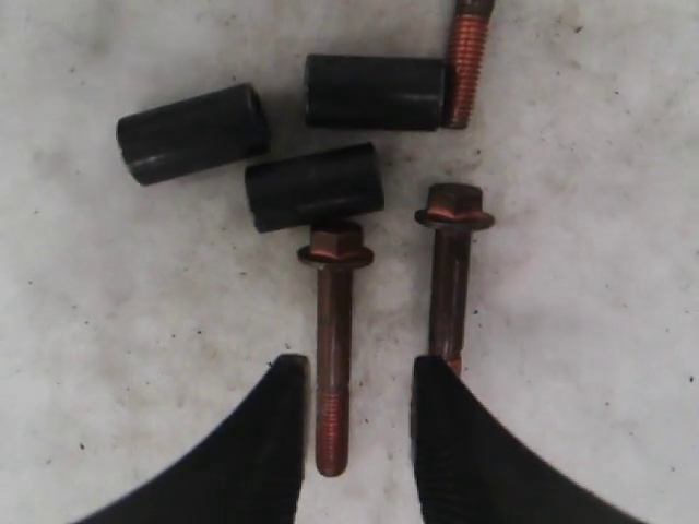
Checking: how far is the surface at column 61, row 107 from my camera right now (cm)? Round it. Its depth is about 14 cm.
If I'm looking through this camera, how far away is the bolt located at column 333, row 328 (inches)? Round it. It's roughly 6 in from the lens.
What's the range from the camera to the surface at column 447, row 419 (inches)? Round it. 3 in or so.
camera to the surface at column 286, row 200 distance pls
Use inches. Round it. Maybe 5 in.
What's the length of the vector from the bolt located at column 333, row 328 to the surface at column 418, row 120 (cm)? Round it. I get 6 cm.
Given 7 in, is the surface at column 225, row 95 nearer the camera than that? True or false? True.
